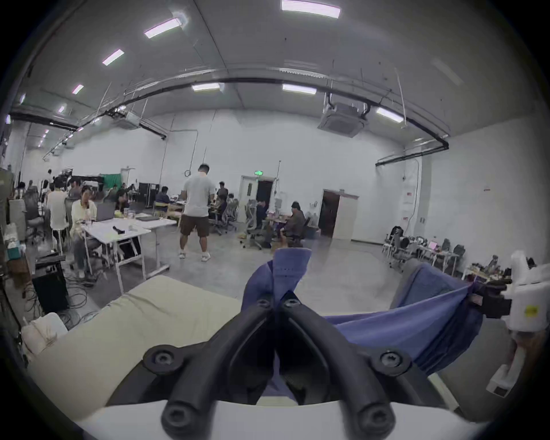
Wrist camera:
Q: Distance of the surface at (233, 245) from the lens, in m? Number only.
A: 4.0
Q: Tell me if the surface at (216, 207) is farther away than the surface at (327, 222). (Y/N)
A: N
Q: What distance separates the surface at (295, 111) from the camera, in m? Number only.
A: 6.0
Q: Roughly how much farther back than the surface at (311, 248) is the surface at (232, 140), in m? Number only.
A: 1.6
Q: Can you tell how far the surface at (264, 221) is from the camera, in m? Number only.
A: 3.9
